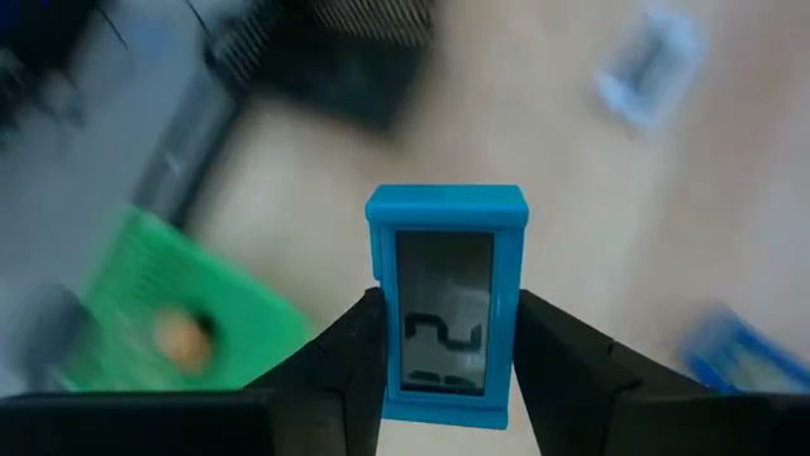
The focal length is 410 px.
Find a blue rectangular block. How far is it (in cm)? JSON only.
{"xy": [446, 298], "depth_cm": 9.3}
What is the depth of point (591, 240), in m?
0.25
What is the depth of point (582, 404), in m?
0.07
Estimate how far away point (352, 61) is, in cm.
33.2
